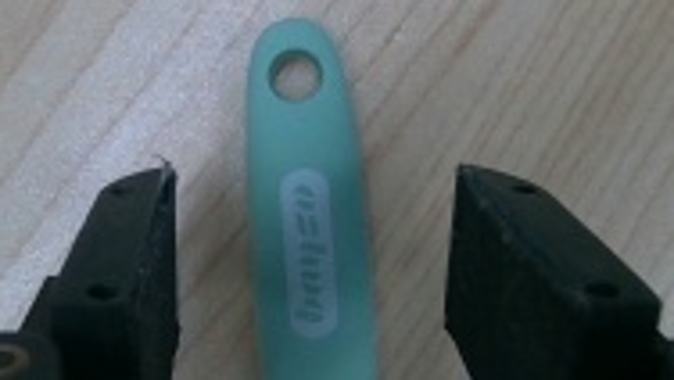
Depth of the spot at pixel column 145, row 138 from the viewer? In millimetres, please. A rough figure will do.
Estimated at 115 millimeters.
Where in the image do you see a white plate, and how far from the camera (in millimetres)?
No white plate in view, so I can't say.
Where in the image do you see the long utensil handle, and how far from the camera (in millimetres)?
column 317, row 349, 111 millimeters
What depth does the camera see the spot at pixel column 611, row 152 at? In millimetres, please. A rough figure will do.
It's roughly 121 millimeters from the lens.
